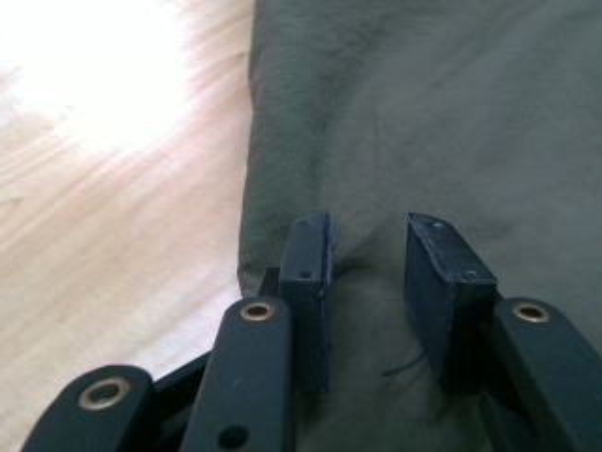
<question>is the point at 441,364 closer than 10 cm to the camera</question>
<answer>Yes.</answer>
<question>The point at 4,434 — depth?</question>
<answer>From the lens, the point at 4,434 is about 10.2 cm away.</answer>
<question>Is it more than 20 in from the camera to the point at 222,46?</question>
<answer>No.</answer>
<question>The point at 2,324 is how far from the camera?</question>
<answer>The camera is separated from the point at 2,324 by 11.5 cm.</answer>
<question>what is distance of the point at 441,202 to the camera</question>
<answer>The range from the camera to the point at 441,202 is 10.8 cm.</answer>
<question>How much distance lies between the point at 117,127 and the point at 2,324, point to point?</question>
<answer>The point at 2,324 lies at a distance from the point at 117,127 of about 7.0 cm.</answer>
